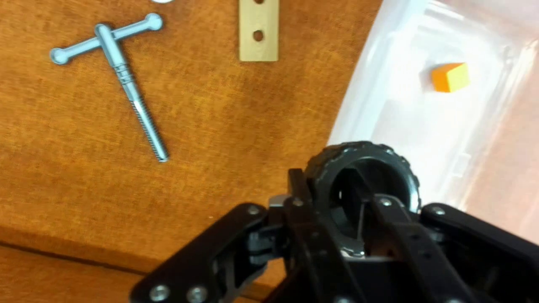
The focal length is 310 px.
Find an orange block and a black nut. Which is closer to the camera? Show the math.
Orange block: pixel (449, 78), depth ≈ 32.8 cm
Black nut: pixel (382, 176), depth ≈ 16.8 cm
Comparison: 16.8 < 32.8
Answer: black nut
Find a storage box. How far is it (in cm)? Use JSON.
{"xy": [381, 80], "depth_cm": 35.2}
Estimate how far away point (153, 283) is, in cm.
8.3
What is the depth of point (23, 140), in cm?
31.2
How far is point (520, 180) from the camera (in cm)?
35.9
